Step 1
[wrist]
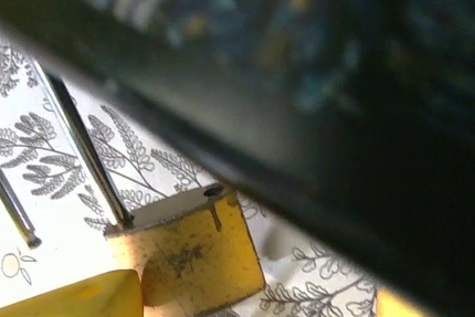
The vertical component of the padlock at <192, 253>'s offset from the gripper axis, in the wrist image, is 8 millimetres up.
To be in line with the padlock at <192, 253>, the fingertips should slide 15 millimetres left.
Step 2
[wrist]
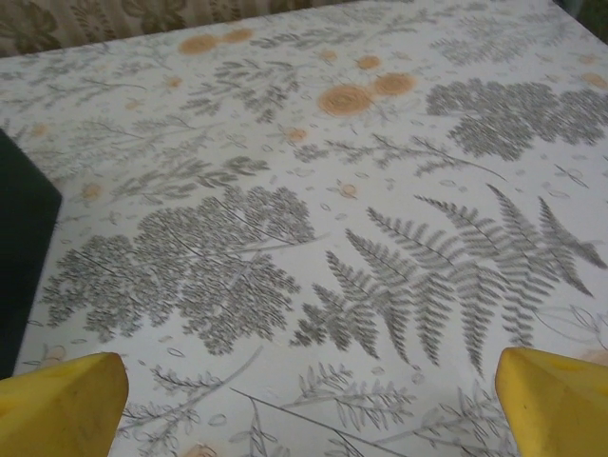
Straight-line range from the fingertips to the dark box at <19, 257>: 185 millimetres.
